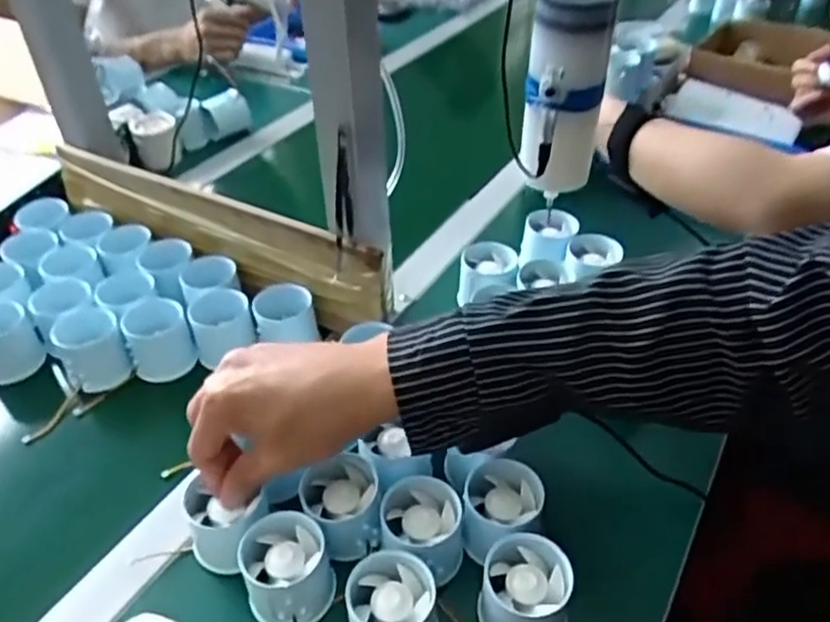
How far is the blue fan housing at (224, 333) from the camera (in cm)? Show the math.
Edge pixels: (198, 297), (217, 365)
True size: about 6.2 cm
Size in pixels = sqrt((217 - 198)^2 + (365 - 297)^2) = 71 px
Focal length: about 680 px
Distance = focal length * true size / size in pixels = 680 * 6.2 / 71 = 59.4 cm
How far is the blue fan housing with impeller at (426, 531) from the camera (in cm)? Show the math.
Edge pixels: (437, 479), (437, 587)
True size: about 7.0 cm
Size in pixels = 587 - 479 = 108 px
Distance = focal length * true size / size in pixels = 680 * 7.0 / 108 = 44.1 cm
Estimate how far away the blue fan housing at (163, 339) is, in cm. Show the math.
Edge pixels: (145, 298), (172, 381)
True size: about 7.6 cm
Size in pixels = sqrt((172 - 145)^2 + (381 - 298)^2) = 87 px
Distance = focal length * true size / size in pixels = 680 * 7.6 / 87 = 59.4 cm
